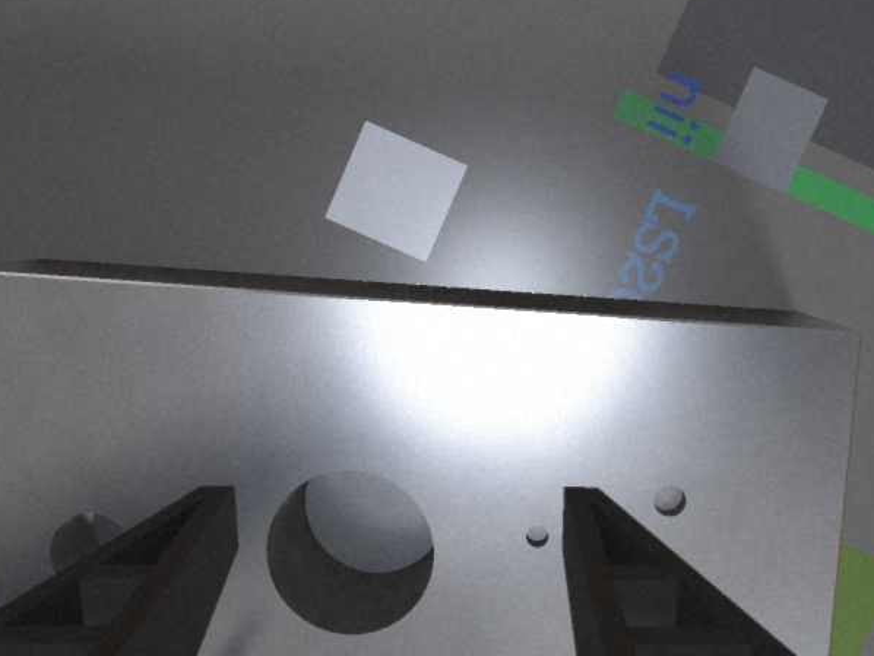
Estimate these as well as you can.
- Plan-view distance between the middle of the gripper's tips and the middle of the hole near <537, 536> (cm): 2.7
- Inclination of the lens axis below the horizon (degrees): 82
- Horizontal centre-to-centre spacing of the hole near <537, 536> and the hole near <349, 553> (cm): 3.4
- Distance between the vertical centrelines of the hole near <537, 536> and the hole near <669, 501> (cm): 2.4
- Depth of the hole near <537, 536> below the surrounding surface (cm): 0.4
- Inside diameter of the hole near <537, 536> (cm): 0.4
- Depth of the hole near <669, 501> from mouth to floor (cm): 0.4
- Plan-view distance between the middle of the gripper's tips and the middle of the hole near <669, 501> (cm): 4.3
